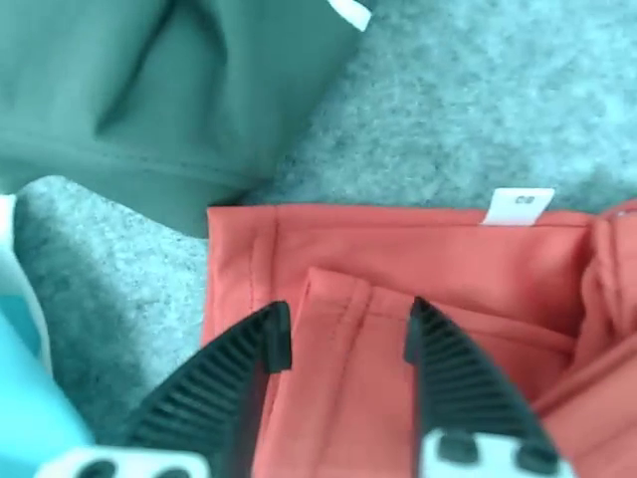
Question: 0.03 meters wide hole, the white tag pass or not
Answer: Yes.

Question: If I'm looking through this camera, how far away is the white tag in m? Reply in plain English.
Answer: Looks like 0.125 meters.

